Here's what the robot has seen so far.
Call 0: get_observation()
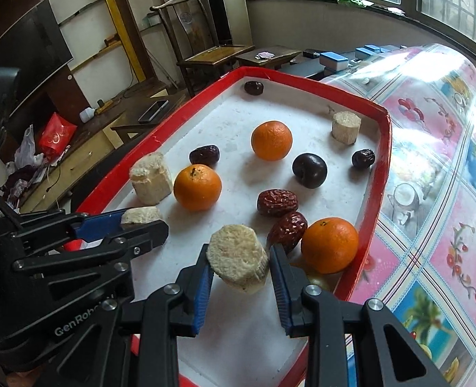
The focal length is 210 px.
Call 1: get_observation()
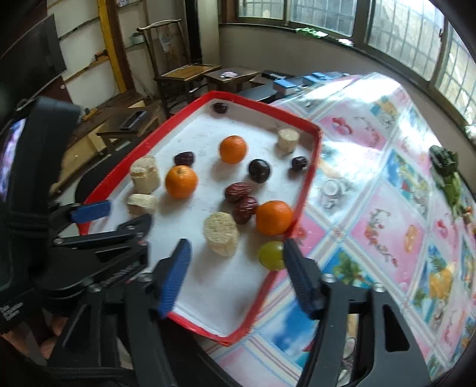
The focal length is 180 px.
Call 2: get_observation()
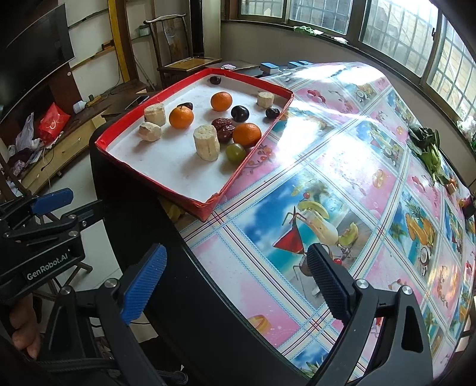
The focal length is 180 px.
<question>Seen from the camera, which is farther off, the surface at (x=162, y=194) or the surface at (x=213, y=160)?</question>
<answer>surface at (x=213, y=160)</answer>
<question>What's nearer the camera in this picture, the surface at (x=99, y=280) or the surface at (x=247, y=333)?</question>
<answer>surface at (x=247, y=333)</answer>
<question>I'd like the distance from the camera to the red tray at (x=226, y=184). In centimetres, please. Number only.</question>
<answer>17.0</answer>
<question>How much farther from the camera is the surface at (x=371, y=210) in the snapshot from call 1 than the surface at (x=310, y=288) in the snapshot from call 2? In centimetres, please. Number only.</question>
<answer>5.0</answer>
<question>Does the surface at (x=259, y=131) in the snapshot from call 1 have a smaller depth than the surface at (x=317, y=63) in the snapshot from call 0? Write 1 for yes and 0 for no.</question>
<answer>1</answer>
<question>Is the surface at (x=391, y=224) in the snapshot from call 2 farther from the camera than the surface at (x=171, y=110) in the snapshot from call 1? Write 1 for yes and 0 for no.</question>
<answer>0</answer>
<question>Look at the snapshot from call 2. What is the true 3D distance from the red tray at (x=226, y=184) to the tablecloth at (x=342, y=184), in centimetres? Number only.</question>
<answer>16.1</answer>
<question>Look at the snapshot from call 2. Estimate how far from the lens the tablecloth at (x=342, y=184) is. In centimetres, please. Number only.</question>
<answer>21.9</answer>
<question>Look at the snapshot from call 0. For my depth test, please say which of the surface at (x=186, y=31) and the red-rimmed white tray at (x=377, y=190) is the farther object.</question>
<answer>surface at (x=186, y=31)</answer>
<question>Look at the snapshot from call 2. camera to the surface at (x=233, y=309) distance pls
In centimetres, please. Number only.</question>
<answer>14.0</answer>
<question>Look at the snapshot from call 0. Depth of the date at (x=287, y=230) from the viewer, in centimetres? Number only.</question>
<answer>12.9</answer>
